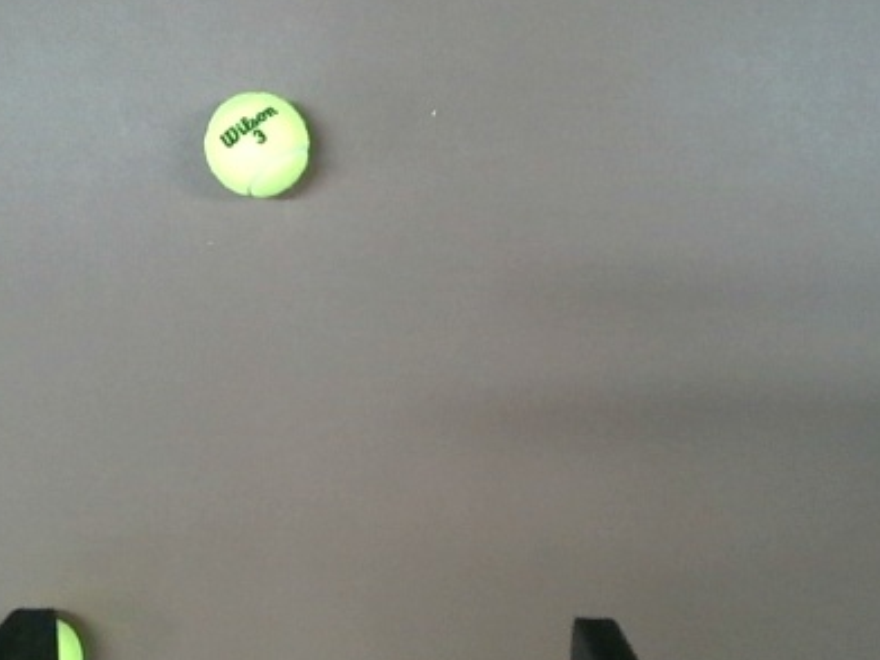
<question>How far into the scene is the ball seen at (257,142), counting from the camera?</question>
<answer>55.9 centimetres</answer>
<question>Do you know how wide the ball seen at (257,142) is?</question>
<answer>6.7 centimetres</answer>
